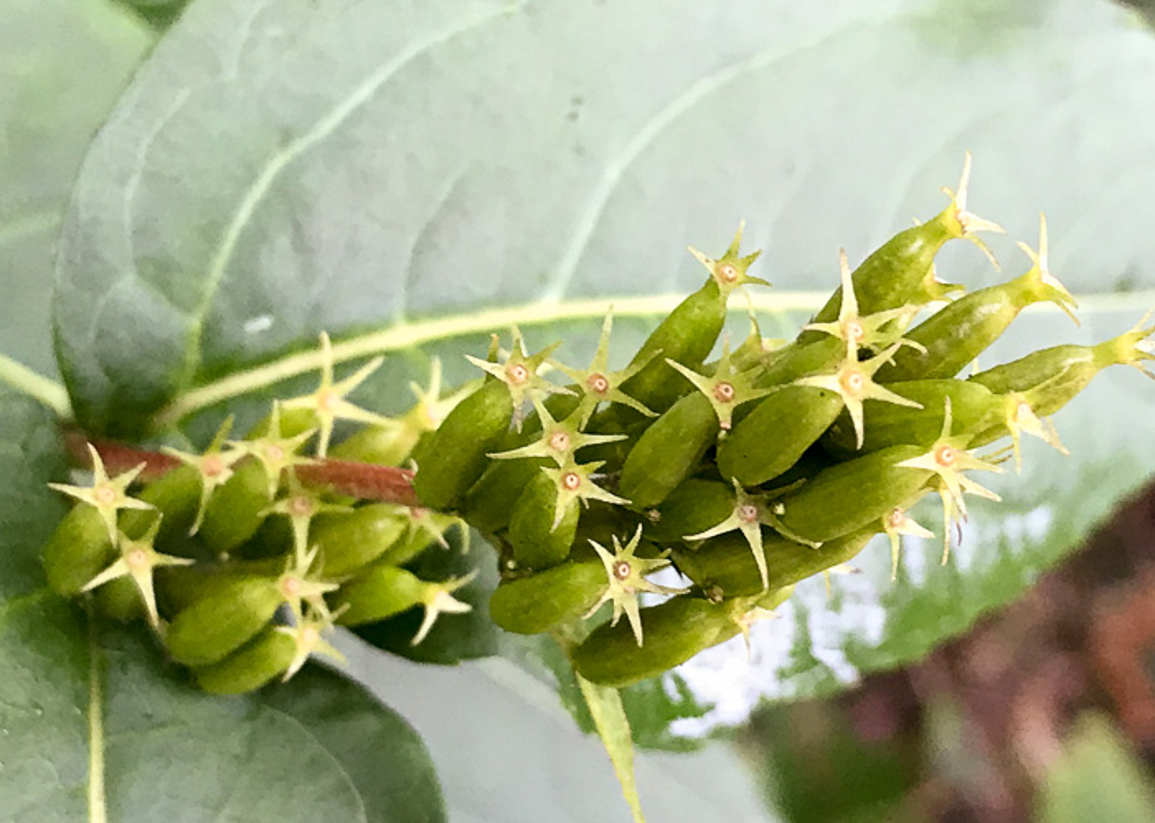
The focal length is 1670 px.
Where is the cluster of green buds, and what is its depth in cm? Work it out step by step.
Pixel: (598, 472)
Endpoints: (61, 587), (1150, 348)
Span in pixels = √((1150 − 61)² + (587 − 348)²) = 1115 px
True span ≈ 6.9 cm
Distance = focal length × true span ÷ span in pixels = 1670 × 6.9 ÷ 1115 = 10.3 cm
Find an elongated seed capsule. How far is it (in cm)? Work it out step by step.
Pixel: (667, 637)
Endpoints: (575, 668), (791, 592)
Span in pixels = √((791 − 575)² + (668 − 592)²) = 229 px
True span ≈ 1.5 cm
Distance = focal length × true span ÷ span in pixels = 1670 × 1.5 ÷ 229 = 10.9 cm
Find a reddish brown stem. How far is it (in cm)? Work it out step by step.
Pixel: (307, 475)
Endpoints: (70, 449), (416, 495)
Span in pixels = √((416 − 70)² + (495 − 449)²) = 349 px
True span ≈ 2.3 cm
Distance = focal length × true span ÷ span in pixels = 1670 × 2.3 ÷ 349 = 11.0 cm
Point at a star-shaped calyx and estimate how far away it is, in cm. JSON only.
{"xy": [952, 474], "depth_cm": 9.3}
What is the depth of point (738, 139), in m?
0.147
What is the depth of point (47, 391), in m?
0.129
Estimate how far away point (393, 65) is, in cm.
13.0
